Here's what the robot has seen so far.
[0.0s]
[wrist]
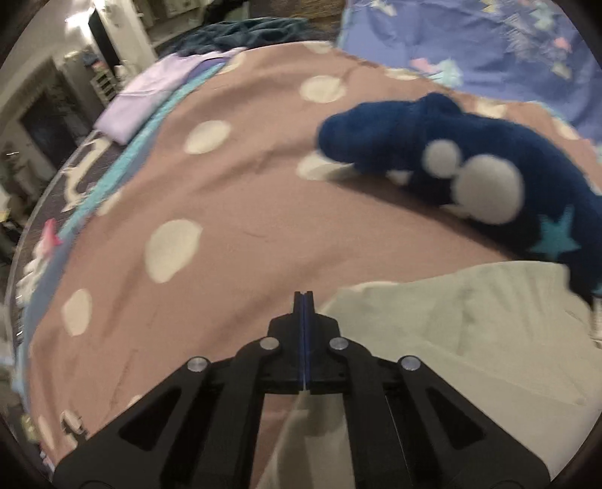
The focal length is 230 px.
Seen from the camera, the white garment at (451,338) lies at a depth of 3.9 in.
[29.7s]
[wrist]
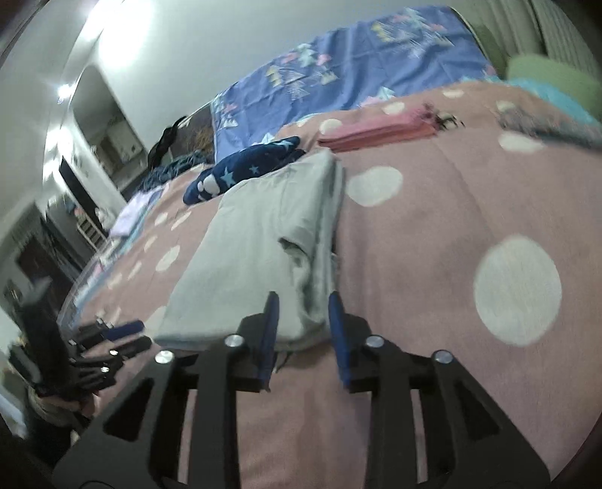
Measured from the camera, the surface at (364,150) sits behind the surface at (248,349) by 10.0 in.
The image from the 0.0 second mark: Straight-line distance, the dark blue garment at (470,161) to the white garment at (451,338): 5.0 in.
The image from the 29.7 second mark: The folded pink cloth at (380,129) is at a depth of 12.9 in.
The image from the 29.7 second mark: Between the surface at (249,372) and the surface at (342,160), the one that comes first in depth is the surface at (249,372).
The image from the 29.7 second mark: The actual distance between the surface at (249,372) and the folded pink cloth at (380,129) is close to 14.6 in.
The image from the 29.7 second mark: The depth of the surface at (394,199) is 8.4 in.
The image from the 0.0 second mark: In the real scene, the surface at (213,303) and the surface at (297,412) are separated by 3.6 in, point to point.
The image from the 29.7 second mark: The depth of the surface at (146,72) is 46.3 in.
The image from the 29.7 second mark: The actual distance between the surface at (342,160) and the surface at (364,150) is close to 1.6 in.
